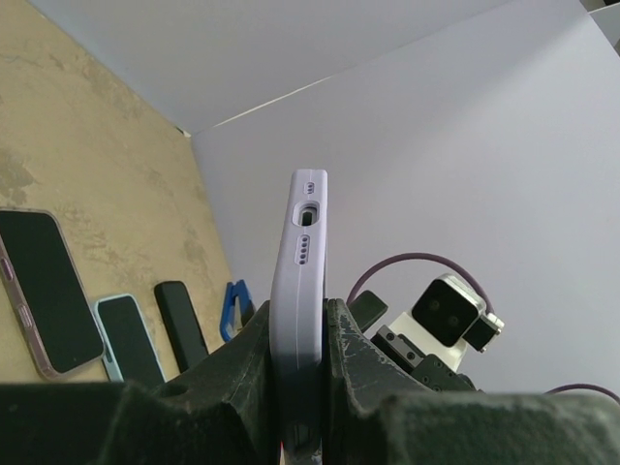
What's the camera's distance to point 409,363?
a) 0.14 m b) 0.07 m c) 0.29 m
c
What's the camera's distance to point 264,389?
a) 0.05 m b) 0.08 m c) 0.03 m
b
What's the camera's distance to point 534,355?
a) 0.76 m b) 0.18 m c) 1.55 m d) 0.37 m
a
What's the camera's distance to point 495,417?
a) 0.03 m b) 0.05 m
a
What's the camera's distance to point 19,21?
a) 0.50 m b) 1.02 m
a
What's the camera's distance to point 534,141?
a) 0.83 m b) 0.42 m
a
